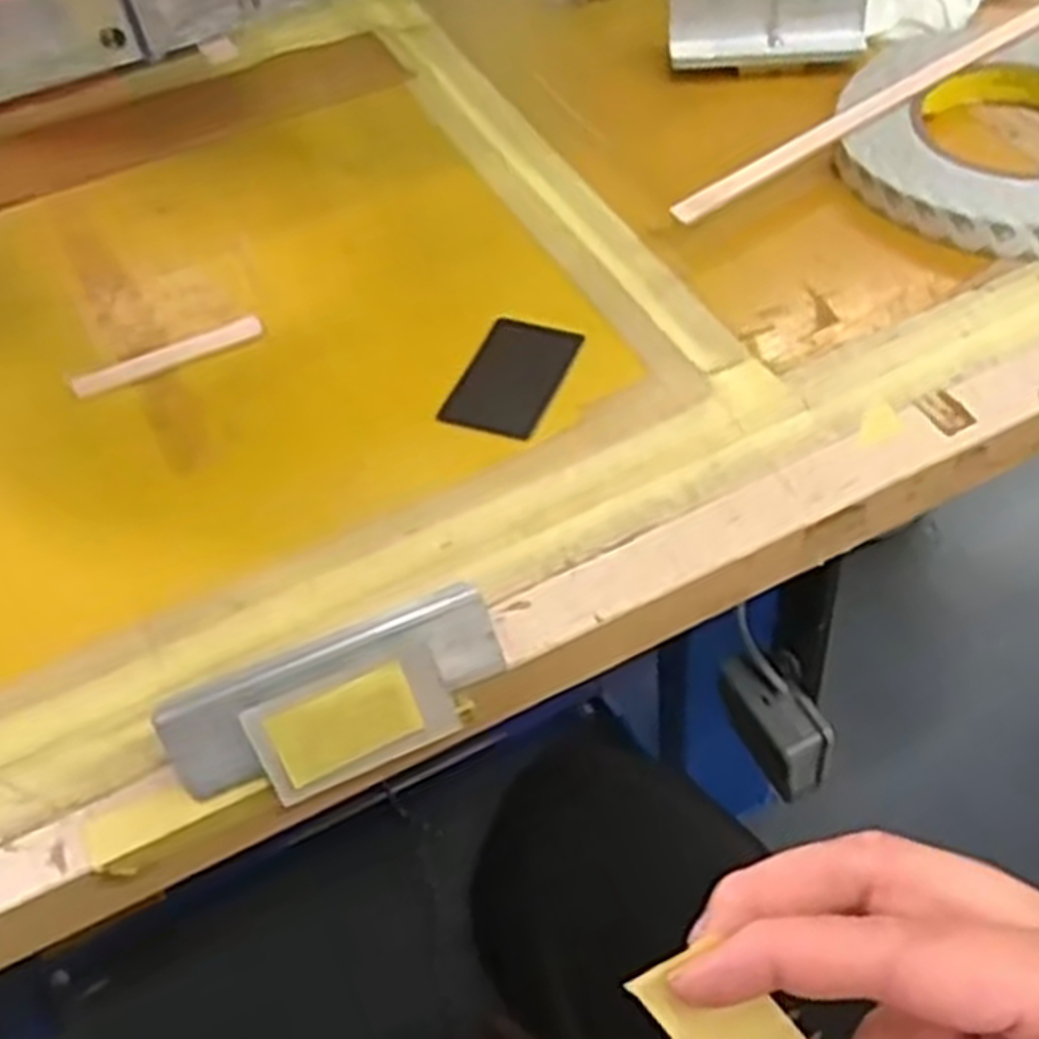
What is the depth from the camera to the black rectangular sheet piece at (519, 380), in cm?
42.9
